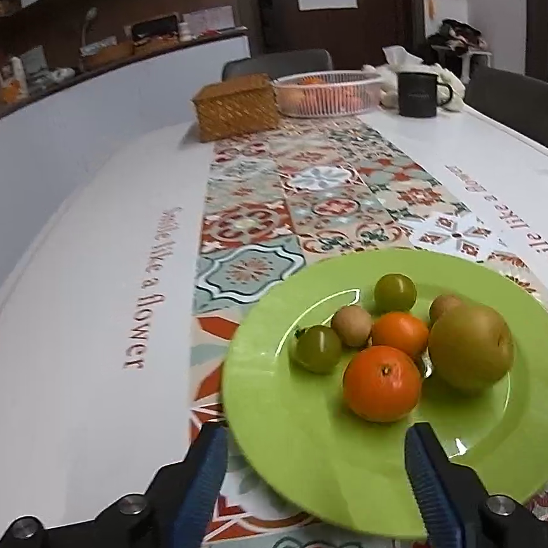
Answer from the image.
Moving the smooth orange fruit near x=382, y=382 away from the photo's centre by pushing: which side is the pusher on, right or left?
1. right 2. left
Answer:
2
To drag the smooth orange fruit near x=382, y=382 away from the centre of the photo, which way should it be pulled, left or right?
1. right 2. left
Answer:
1
